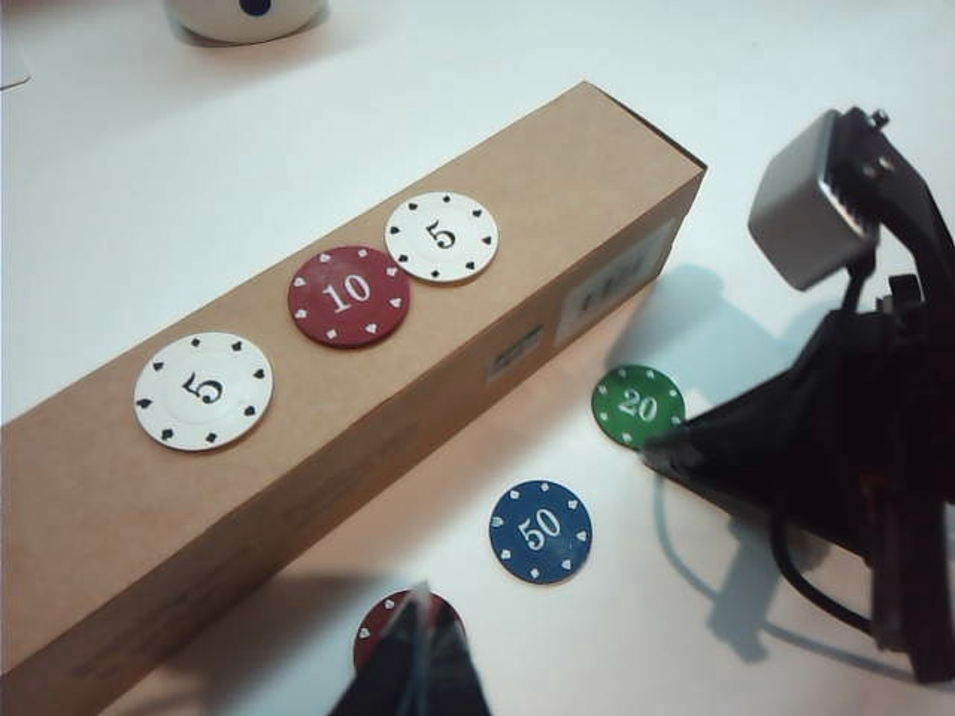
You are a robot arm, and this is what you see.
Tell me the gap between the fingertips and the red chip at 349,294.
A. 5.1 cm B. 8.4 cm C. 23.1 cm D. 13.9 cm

D

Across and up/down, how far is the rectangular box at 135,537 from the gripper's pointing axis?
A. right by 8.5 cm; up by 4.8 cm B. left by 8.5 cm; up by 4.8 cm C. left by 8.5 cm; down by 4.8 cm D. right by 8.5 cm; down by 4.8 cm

C

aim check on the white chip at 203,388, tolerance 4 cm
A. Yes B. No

B

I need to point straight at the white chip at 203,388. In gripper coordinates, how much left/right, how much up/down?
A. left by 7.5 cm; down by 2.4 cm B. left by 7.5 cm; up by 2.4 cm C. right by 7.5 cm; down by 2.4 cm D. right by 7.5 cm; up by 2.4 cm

A

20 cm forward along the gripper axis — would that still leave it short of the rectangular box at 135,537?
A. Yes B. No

B

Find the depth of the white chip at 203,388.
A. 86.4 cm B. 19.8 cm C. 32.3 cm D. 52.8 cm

B

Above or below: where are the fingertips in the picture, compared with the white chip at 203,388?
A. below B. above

A

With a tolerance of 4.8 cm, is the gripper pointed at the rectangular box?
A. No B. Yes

A

